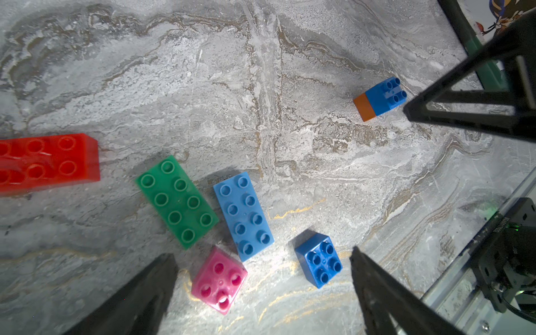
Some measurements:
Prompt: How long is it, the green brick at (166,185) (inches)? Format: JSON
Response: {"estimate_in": 2.4}

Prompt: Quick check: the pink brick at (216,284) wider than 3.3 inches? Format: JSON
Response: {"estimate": false}

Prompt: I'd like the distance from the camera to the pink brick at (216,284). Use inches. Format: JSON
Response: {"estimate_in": 5.6}

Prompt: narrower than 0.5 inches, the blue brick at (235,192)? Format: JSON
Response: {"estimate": false}

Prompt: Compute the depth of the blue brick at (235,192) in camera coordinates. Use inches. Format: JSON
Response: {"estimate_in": 6.3}

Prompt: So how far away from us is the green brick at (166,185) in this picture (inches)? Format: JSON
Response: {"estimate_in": 5.7}

